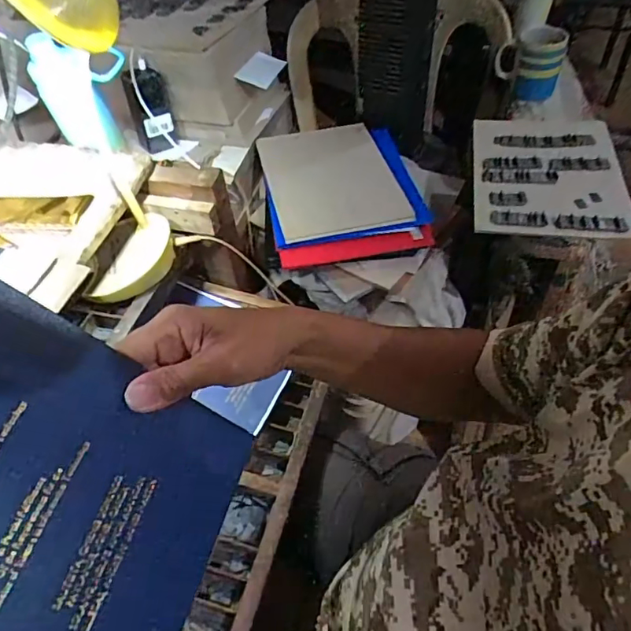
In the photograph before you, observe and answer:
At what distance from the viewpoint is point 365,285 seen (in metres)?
0.790

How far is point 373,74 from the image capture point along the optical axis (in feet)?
3.680

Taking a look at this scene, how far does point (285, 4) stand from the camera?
1038 millimetres

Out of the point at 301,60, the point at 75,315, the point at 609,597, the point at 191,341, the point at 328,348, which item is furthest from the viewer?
the point at 301,60

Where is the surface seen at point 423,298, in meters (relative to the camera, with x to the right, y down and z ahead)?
(0.172, -0.027, 0.809)

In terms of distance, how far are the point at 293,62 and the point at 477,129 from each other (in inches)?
18.65

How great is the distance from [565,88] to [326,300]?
0.543 metres

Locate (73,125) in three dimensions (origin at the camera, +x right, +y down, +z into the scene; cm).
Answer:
(-33.3, -26.1, 69.9)

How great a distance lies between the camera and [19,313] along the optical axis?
0.296 metres

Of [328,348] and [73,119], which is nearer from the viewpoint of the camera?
[328,348]

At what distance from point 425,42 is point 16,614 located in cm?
111.6

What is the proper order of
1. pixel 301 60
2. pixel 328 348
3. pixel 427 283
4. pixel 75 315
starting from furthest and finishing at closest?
pixel 301 60
pixel 427 283
pixel 75 315
pixel 328 348

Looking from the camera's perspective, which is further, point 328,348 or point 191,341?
point 328,348

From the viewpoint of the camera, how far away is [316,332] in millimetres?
394

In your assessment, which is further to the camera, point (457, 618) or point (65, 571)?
point (457, 618)

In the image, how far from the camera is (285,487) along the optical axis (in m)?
0.600

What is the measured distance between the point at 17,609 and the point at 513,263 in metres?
0.647

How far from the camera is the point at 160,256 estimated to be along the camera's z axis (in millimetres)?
664

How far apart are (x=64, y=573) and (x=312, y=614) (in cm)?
40.7

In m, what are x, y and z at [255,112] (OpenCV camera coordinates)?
(-0.114, -0.384, 0.965)

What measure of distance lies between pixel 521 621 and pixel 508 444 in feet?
0.442

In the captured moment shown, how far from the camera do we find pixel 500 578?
13.74 inches

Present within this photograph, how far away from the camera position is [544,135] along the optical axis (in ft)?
2.578
